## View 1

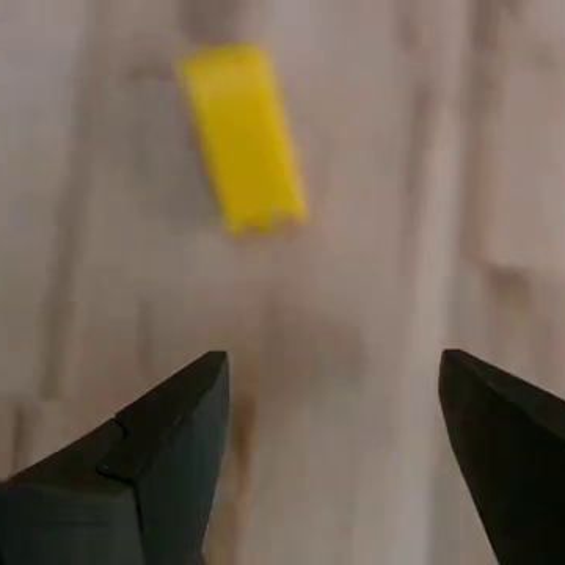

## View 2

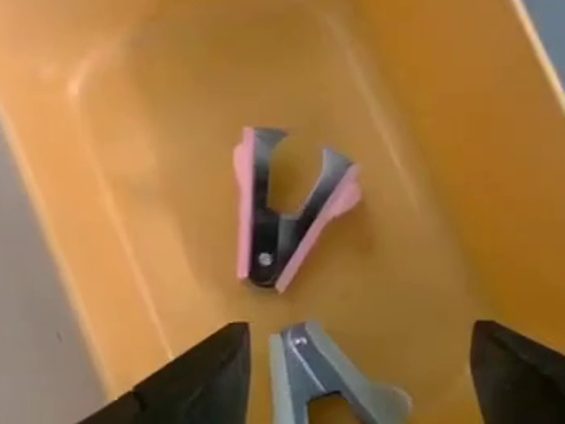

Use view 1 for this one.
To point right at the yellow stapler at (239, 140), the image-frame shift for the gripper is up.
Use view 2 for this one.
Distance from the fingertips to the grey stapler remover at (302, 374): 0.07 m.
